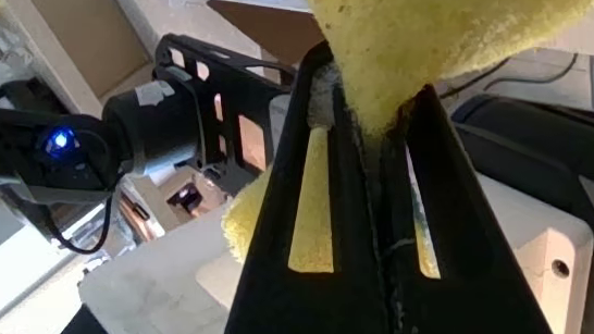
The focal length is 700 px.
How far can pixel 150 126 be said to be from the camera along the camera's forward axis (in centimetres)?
68.8

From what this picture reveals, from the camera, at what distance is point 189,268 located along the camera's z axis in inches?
16.16

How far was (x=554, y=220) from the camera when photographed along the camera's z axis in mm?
429

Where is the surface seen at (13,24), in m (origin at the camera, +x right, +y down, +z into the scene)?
(-0.564, -0.283, 1.361)

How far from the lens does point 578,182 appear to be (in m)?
0.464

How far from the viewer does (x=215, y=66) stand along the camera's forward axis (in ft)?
2.277

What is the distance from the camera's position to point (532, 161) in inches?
19.41

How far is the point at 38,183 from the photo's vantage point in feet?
2.074

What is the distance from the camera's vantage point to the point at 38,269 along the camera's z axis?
3611 millimetres

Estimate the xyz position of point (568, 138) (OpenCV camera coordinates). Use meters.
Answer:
(0.211, -0.023, 0.545)

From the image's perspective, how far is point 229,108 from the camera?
2.271 ft

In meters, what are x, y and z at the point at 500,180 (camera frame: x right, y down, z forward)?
(0.136, 0.008, 0.472)
